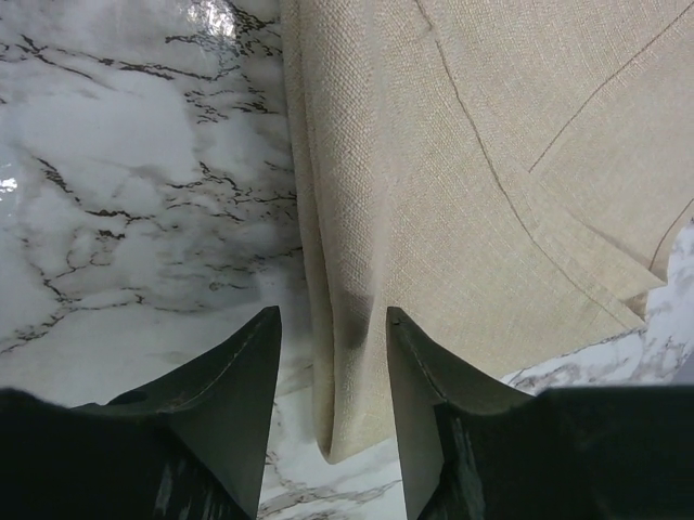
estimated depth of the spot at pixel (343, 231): 12.7 centimeters
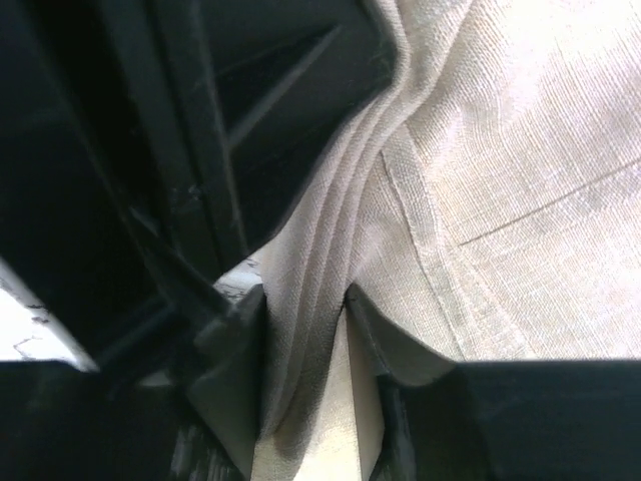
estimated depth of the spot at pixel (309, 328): 13.6 centimeters
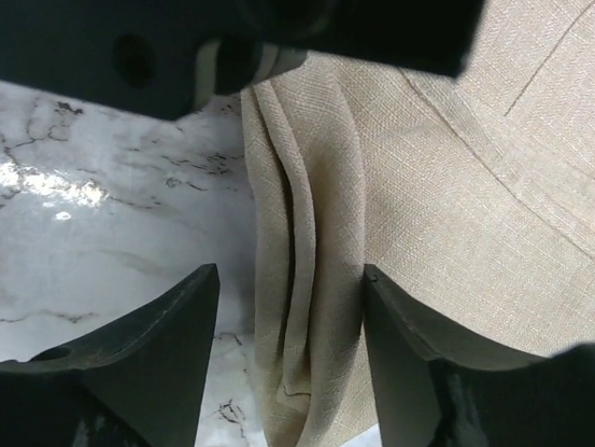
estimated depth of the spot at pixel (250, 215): 15.4 centimeters
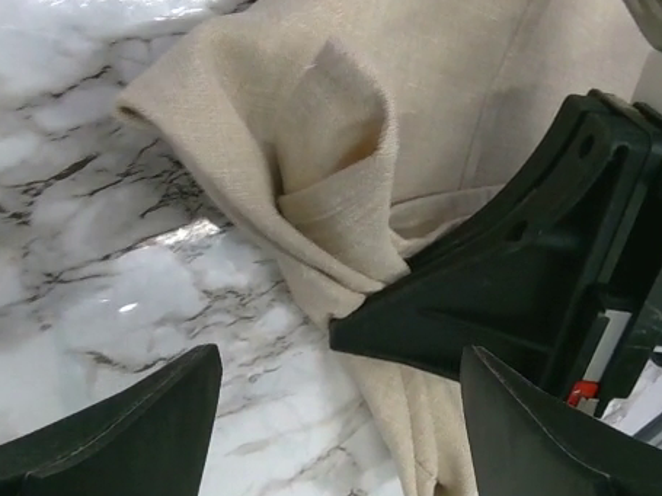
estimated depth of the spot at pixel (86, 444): 8.4 centimeters
